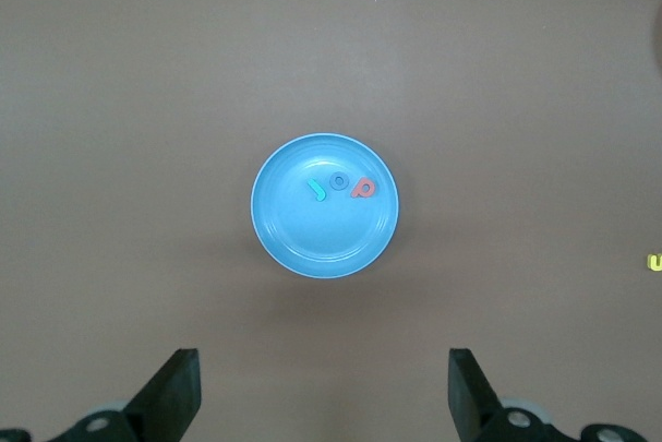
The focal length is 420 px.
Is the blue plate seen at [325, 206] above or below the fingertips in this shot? Above
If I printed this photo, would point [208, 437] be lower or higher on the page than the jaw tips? Lower
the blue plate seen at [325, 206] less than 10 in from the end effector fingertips No
